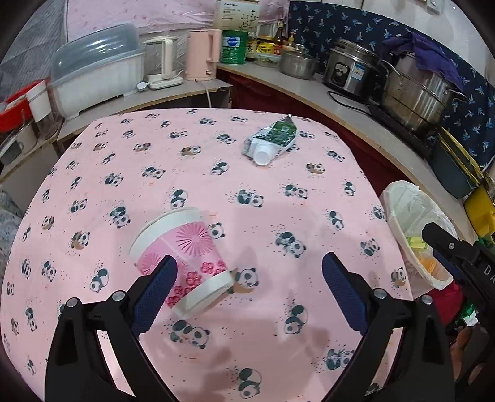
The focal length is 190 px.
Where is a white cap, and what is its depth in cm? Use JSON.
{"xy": [263, 154], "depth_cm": 28.2}
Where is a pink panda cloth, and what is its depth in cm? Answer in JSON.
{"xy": [277, 337], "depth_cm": 14.7}
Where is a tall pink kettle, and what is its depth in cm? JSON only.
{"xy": [203, 42], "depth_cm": 55.4}
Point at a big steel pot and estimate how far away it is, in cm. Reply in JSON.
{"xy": [351, 63], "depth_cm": 54.6}
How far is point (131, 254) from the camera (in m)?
0.157
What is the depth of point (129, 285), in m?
0.159
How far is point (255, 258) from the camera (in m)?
0.202
